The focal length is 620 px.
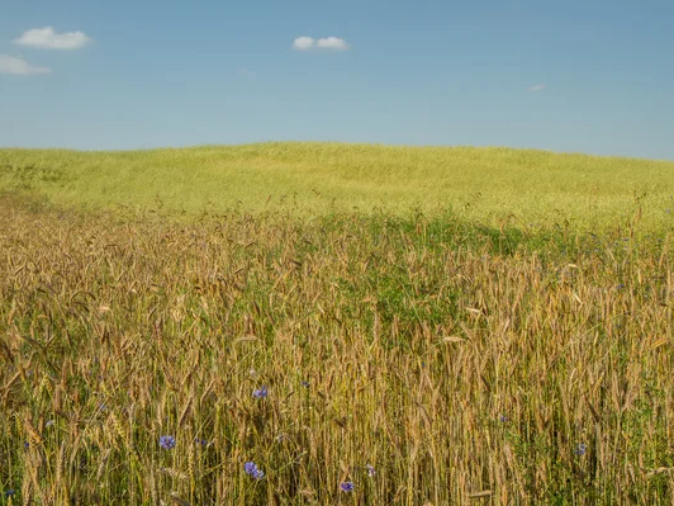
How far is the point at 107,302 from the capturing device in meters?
4.43

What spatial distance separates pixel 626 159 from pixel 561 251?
103ft

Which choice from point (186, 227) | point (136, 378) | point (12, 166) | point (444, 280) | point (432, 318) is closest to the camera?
point (136, 378)

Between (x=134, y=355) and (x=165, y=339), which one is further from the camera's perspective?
(x=165, y=339)

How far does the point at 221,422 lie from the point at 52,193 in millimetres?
23815

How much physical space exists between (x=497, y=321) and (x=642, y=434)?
1.26 m

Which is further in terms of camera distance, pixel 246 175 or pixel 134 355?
pixel 246 175

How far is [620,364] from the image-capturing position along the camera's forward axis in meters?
3.12

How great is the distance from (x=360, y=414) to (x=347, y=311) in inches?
73.1

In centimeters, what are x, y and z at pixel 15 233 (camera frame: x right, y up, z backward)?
(-457, 27, -895)

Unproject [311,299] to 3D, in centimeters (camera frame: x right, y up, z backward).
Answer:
(-18, -32, -429)

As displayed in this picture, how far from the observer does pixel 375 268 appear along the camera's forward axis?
18.4ft

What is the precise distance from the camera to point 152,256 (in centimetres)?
648

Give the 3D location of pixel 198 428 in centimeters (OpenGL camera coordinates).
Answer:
(-56, -71, -253)

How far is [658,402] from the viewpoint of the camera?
247cm

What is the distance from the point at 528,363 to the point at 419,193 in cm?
2111

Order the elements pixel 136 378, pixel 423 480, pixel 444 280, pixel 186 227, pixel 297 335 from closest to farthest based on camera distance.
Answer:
pixel 423 480 < pixel 136 378 < pixel 297 335 < pixel 444 280 < pixel 186 227

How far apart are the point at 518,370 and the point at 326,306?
1459 millimetres

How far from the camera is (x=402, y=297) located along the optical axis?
4.51m

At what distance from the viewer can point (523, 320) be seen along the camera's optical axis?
4105 mm

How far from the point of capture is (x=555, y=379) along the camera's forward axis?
3.22m

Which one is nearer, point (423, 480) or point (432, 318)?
point (423, 480)

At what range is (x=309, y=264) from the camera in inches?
231
